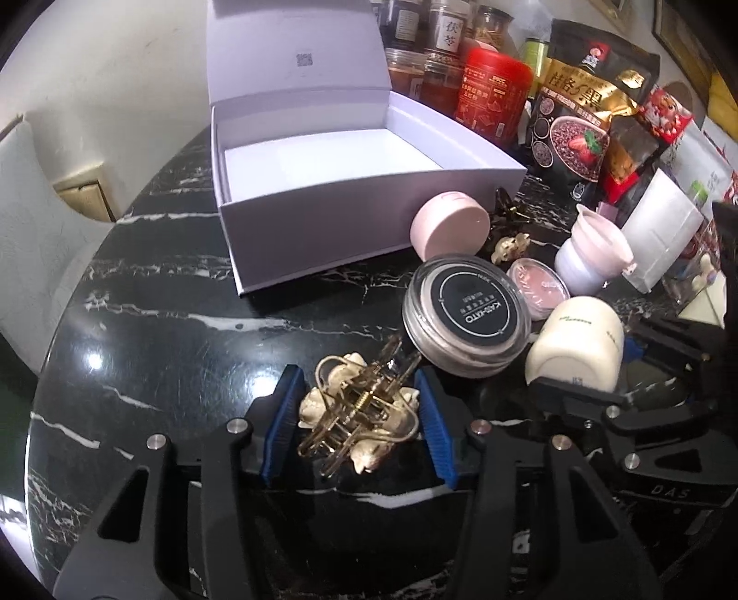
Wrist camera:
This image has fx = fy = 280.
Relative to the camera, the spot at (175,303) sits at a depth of 0.144 meters.
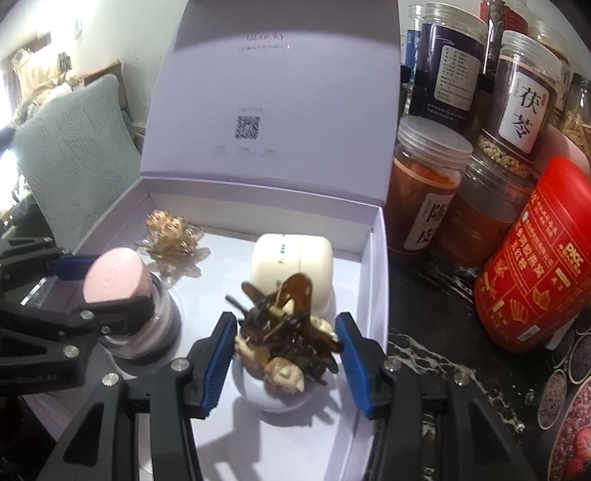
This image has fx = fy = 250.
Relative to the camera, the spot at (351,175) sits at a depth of 0.169 meters.
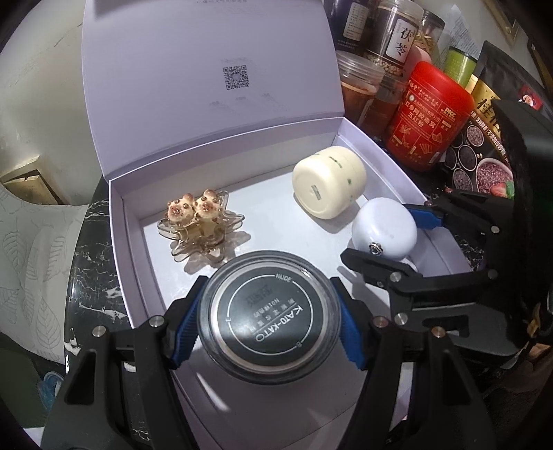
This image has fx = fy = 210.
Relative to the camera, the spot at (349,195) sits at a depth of 0.150 meters.
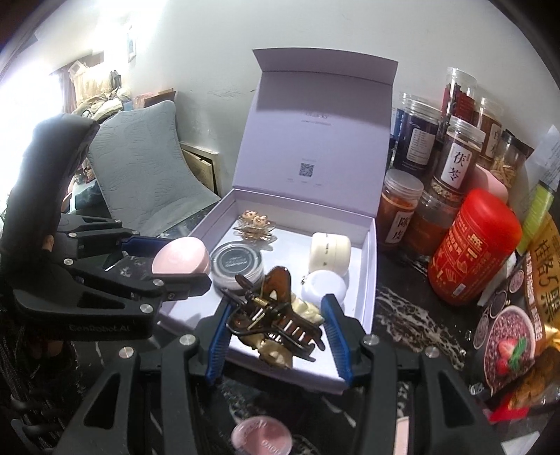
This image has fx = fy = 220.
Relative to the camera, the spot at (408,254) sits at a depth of 0.306 meters.
